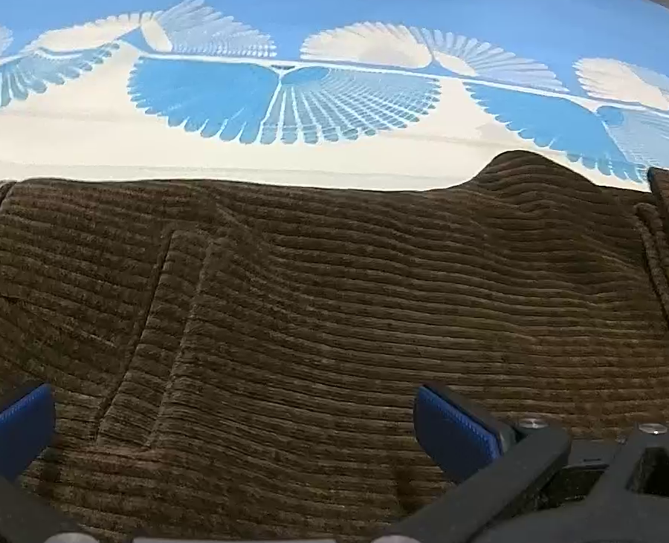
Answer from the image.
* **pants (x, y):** 328,315
